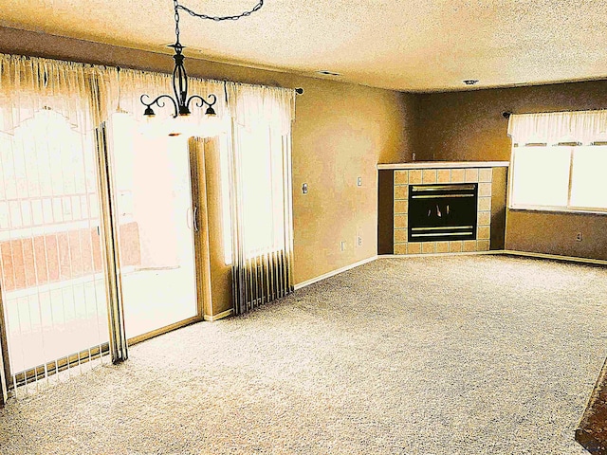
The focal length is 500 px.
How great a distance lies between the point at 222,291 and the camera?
15.7 ft

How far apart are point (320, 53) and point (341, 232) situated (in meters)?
2.75

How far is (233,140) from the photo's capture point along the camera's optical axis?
4645 mm

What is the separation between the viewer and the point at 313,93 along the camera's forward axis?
18.5 ft

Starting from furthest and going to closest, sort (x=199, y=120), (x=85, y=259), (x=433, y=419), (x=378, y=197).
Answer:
1. (x=378, y=197)
2. (x=85, y=259)
3. (x=433, y=419)
4. (x=199, y=120)

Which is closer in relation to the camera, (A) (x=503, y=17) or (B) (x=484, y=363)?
(A) (x=503, y=17)

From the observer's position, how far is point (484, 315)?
464 cm

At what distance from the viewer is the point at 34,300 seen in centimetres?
328

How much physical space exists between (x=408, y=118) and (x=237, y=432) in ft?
19.4

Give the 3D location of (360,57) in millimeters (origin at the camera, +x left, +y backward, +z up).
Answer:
(-489, -4234, 1451)

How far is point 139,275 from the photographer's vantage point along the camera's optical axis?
6039mm

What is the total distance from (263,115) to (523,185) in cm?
428

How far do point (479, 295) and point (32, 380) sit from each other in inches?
164

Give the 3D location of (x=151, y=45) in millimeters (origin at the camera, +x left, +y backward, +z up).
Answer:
(1129, -3684, 1347)

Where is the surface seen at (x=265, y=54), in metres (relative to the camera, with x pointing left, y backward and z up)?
(0.32, -4.12, 1.44)

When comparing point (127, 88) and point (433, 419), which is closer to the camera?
point (433, 419)

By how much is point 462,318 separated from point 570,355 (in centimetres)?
99

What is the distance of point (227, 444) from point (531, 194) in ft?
19.6

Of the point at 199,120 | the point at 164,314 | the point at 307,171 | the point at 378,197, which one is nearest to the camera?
the point at 199,120

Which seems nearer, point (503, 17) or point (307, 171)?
point (503, 17)

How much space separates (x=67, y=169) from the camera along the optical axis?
3371mm

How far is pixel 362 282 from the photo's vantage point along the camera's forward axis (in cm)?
589

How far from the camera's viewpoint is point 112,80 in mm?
3525
